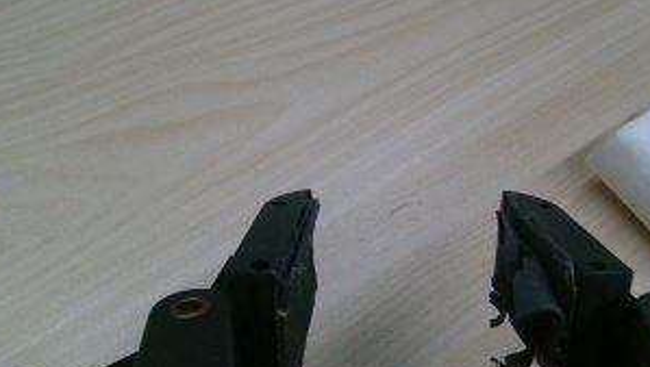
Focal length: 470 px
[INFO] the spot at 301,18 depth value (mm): 208
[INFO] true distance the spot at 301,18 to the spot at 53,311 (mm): 144
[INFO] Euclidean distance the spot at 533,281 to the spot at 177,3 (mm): 188
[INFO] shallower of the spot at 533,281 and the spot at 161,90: spot at 533,281
